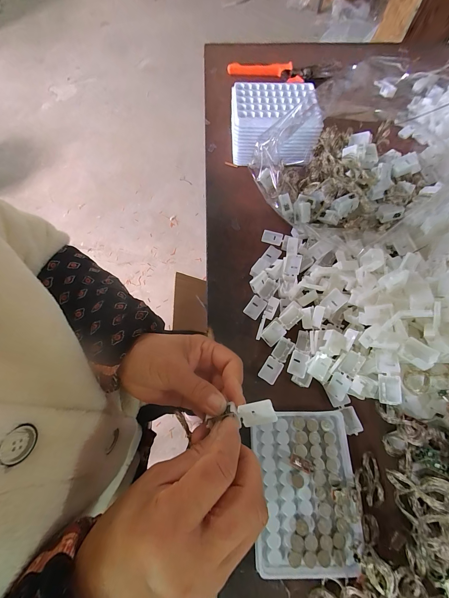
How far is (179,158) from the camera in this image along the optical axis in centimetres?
147.2

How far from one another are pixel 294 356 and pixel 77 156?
1.77 metres

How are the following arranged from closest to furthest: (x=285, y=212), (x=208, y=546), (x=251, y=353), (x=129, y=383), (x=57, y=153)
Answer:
(x=208, y=546) → (x=129, y=383) → (x=251, y=353) → (x=285, y=212) → (x=57, y=153)

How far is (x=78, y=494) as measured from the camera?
0.19 m

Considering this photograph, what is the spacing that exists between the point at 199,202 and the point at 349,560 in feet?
4.42

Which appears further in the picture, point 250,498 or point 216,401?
point 216,401

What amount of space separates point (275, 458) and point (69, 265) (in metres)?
0.30

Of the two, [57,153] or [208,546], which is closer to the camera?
[208,546]

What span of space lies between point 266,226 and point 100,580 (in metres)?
0.37

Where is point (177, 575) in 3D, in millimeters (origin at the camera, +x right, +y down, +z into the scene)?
(-23, 134, 116)

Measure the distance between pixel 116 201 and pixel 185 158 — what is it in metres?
0.48

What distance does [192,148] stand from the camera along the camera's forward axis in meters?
1.43

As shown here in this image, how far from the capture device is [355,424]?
0.866ft

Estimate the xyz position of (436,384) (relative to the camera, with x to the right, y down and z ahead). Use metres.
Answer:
(0.205, 0.082, 0.238)

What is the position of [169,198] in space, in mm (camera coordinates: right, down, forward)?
(-299, -556, 1377)

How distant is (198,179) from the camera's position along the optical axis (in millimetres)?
1356

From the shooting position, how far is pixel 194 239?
1233 millimetres

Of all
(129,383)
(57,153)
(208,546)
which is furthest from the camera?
(57,153)

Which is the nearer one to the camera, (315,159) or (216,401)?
(216,401)

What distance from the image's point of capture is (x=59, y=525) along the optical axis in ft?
0.56

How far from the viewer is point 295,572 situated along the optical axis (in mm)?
206

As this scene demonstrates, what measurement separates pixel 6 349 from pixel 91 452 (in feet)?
0.37

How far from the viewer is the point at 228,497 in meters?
0.14
